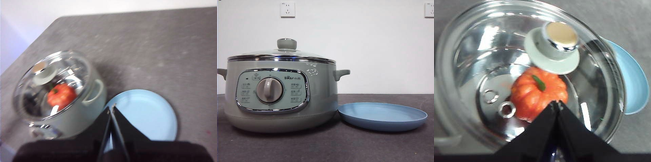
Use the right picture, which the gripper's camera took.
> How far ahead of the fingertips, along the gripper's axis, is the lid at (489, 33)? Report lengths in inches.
8.6 in
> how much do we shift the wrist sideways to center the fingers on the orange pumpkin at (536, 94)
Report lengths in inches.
Left by 1.0 in
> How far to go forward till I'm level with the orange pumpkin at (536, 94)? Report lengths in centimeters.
16.5 cm
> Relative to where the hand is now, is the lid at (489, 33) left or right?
Left
